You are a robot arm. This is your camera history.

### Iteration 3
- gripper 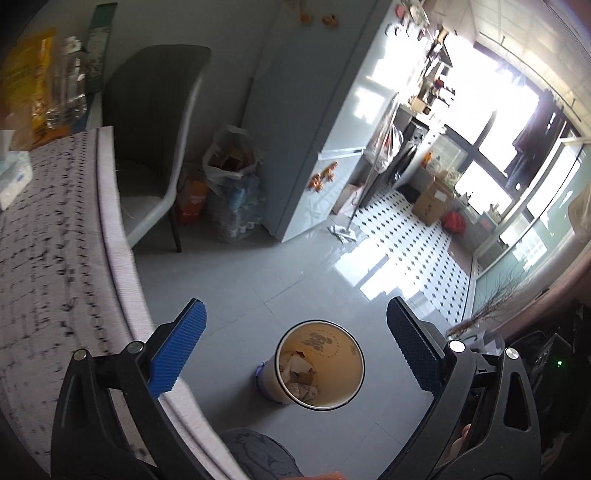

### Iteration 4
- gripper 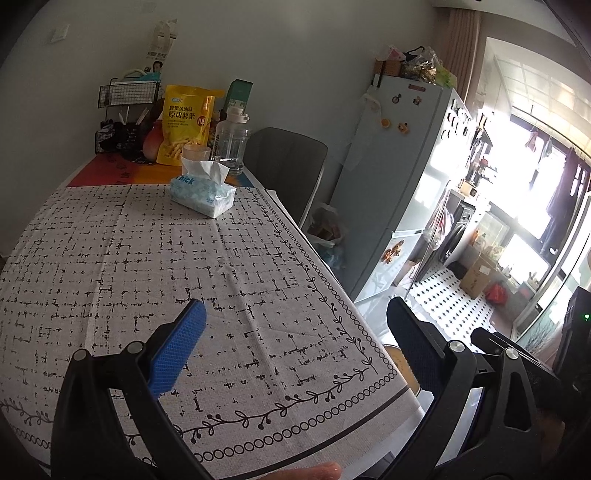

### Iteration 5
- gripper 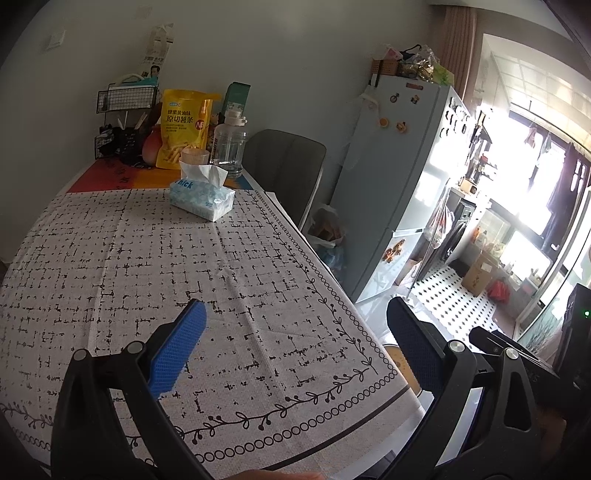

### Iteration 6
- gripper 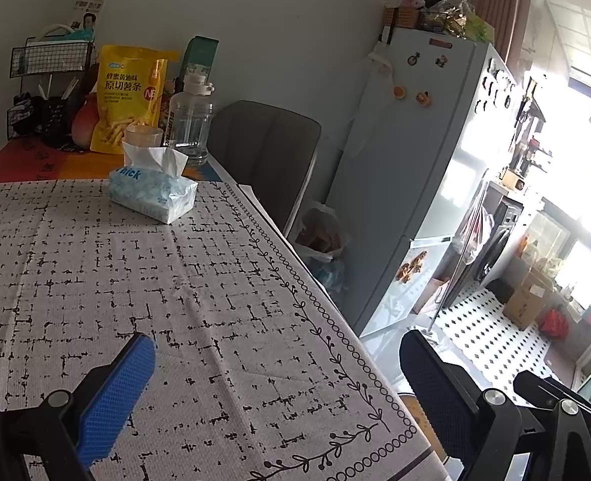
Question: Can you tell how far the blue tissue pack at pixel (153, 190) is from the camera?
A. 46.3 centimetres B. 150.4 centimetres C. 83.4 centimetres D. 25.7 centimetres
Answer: A

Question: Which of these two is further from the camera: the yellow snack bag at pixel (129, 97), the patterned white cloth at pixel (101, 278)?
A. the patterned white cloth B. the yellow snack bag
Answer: B

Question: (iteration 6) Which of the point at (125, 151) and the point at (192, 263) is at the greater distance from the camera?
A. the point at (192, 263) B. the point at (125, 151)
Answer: B

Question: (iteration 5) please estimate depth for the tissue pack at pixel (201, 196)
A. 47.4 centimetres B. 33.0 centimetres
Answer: A

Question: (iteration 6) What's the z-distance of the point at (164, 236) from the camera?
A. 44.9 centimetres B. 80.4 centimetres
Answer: A

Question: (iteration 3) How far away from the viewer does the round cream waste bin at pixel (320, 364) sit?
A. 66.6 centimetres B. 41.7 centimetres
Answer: A

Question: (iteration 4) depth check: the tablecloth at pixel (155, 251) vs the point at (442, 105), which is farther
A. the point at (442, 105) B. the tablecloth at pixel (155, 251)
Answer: A

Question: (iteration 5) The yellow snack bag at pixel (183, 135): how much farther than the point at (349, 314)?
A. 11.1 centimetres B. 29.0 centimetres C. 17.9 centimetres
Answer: B

